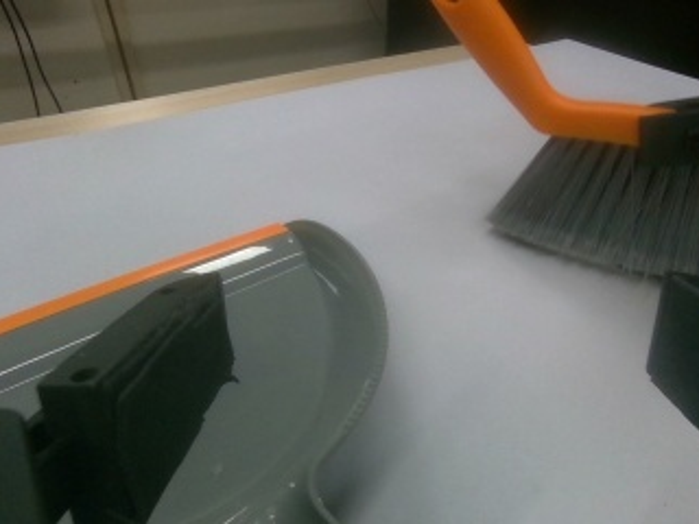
The range from the camera to the spot at (630, 295) is 9.0 in.
In the comparison between the spot at (540, 304) and the spot at (90, 60), the closer to the camera is the spot at (540, 304).
Relative to the camera, the spot at (697, 143) sits at a depth of 7.3 in.
Measured from the camera, the spot at (36, 68) is 46.4 in away.
From the lens, the spot at (560, 391) is about 7.3 in away.
